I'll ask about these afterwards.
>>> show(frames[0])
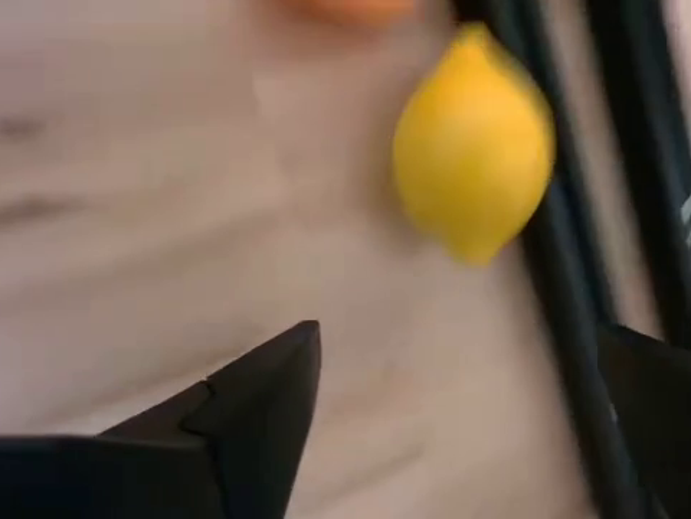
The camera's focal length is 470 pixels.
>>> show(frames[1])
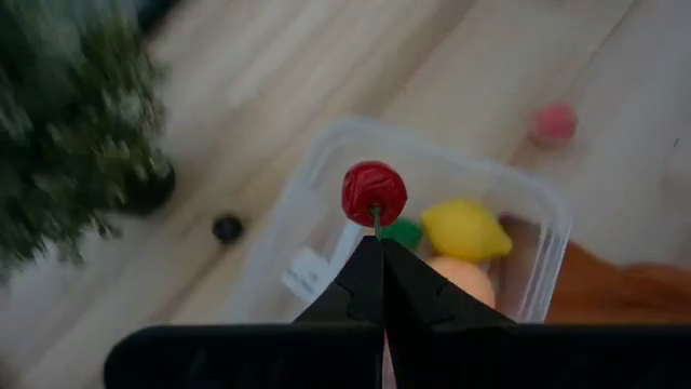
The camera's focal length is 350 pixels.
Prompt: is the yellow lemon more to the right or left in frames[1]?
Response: Right.

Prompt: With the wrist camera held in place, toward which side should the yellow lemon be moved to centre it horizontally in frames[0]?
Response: Left.

